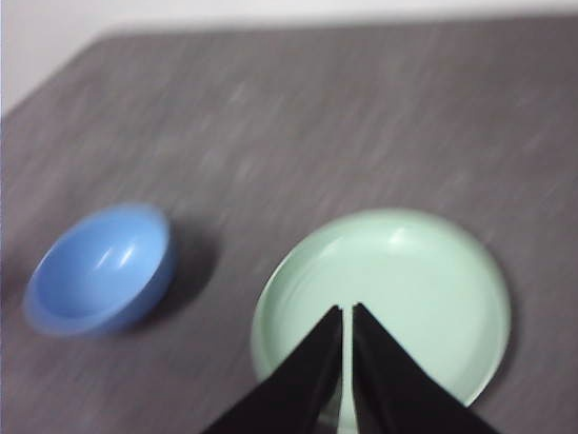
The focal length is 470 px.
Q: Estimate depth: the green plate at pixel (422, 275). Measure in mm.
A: Maybe 415 mm.
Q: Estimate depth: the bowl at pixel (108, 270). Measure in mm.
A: Maybe 498 mm.
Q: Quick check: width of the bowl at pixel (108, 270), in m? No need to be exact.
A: Around 0.14 m across.
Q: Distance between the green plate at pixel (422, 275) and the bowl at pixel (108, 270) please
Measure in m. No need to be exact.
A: The distance is about 0.33 m.
